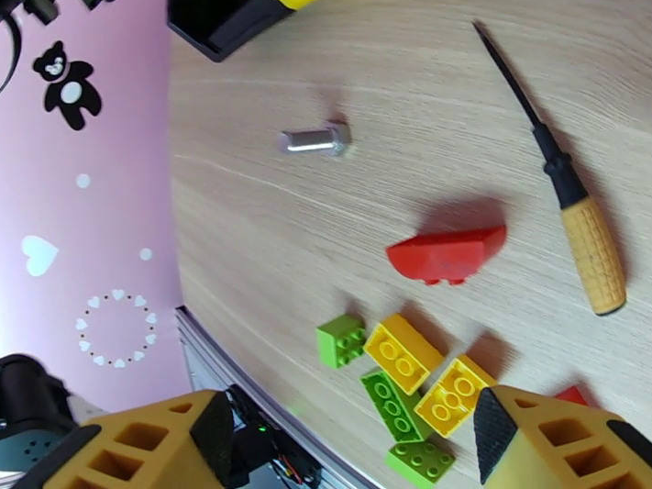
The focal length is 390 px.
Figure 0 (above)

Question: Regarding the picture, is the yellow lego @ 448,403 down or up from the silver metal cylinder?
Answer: Down

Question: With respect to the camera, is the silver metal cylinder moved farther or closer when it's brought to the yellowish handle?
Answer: Closer

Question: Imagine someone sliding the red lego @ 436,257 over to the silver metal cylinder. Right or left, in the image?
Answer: Left

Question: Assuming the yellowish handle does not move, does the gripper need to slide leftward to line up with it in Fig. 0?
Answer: No

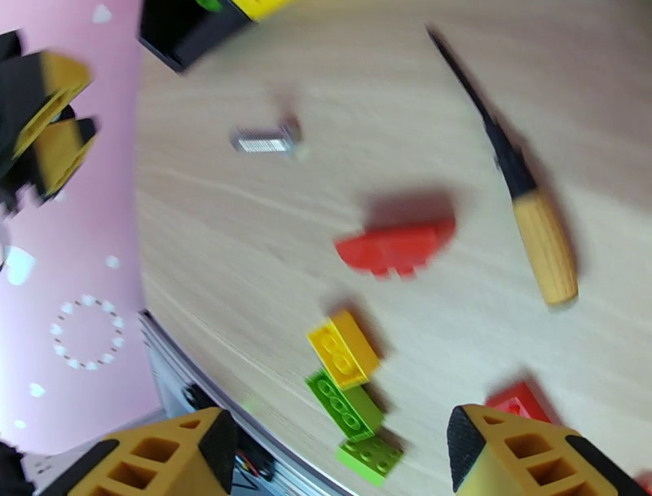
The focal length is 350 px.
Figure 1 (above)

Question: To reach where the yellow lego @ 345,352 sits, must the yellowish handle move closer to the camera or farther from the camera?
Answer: Farther

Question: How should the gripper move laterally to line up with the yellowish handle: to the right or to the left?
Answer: Right

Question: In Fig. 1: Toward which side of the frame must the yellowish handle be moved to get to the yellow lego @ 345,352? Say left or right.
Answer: Left

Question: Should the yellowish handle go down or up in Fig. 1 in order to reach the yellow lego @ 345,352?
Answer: Down

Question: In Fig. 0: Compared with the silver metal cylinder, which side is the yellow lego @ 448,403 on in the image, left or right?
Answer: Right

